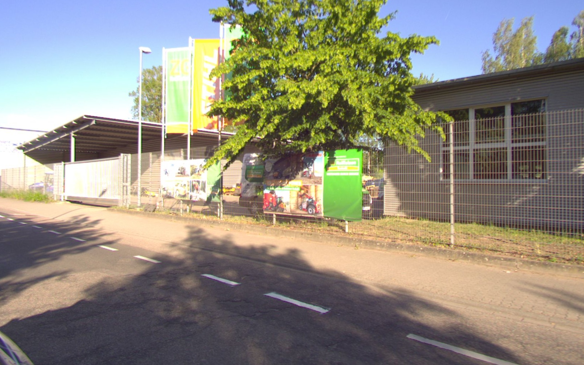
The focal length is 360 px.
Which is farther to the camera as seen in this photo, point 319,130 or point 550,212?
point 550,212

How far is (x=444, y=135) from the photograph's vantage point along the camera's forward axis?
977 cm

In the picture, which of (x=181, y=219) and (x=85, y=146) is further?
(x=85, y=146)

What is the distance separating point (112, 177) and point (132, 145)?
1871cm

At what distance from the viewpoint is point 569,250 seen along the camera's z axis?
7.04 m

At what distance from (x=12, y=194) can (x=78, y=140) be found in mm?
6678

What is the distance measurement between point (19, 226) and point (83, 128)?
14.7 meters

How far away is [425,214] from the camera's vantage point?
12.0m

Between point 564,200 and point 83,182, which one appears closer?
point 564,200

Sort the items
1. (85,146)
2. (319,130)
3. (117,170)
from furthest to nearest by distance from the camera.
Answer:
(85,146)
(117,170)
(319,130)

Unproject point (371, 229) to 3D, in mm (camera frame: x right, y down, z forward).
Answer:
(2225, 1277, 10012)

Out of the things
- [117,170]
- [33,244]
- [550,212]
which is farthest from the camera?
[117,170]

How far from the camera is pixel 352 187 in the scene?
8.73 m

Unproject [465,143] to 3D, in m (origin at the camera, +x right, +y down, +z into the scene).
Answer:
(5.82, -1.27, 12.02)

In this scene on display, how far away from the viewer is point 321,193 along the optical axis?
365 inches

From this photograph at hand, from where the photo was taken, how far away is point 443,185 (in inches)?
458

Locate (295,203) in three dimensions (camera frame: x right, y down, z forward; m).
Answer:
(0.12, 0.56, 9.89)

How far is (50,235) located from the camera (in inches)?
428

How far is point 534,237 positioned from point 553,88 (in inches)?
162

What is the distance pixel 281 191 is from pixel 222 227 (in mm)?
2438

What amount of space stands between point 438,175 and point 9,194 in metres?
38.2

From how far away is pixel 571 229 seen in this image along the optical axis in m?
9.41

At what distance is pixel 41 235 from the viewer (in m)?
11.0
